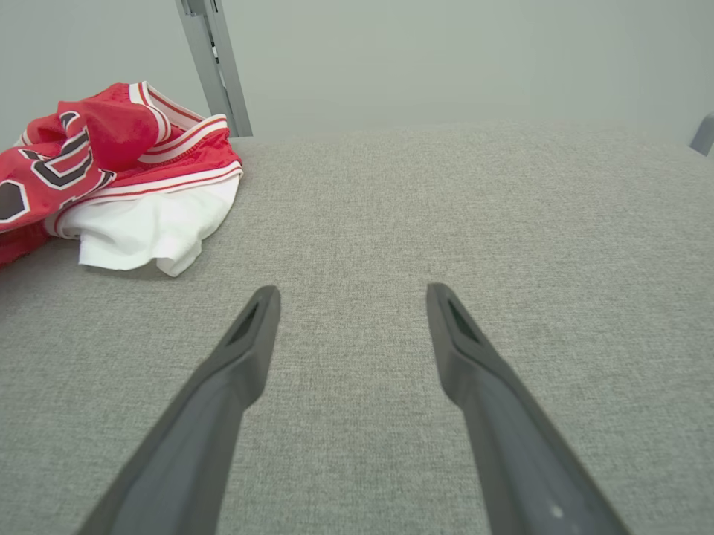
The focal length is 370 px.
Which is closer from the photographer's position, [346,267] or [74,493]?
[74,493]

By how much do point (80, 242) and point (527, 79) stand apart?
76.3 centimetres

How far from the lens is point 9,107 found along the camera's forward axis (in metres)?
0.699

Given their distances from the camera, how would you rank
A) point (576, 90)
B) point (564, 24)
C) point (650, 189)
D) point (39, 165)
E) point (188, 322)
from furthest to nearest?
point (576, 90) → point (564, 24) → point (650, 189) → point (39, 165) → point (188, 322)

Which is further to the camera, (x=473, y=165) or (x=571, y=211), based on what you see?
(x=473, y=165)

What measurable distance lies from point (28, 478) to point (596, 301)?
288mm

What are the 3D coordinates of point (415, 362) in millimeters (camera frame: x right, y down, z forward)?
(28, 46, 179)

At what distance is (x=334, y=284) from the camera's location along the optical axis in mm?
217

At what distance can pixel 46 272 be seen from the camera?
236 millimetres

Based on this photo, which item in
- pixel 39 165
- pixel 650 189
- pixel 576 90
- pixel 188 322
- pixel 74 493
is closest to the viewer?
pixel 74 493

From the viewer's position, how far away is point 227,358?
0.257ft

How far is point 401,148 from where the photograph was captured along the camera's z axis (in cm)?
35.6

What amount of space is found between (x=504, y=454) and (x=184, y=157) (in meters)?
0.339

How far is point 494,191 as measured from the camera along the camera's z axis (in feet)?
0.933

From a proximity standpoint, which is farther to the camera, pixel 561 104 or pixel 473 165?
pixel 561 104

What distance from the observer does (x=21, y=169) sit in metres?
0.220

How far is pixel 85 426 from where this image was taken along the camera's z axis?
16.2cm

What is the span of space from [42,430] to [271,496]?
0.381 ft

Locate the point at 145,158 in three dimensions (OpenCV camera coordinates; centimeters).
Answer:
(-18.9, -9.7, 31.6)

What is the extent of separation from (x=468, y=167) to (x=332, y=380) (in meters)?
0.227

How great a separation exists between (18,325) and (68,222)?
76mm

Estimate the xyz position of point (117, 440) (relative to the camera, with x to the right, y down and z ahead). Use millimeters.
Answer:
(-108, 78, 157)

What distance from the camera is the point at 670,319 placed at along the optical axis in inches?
7.59
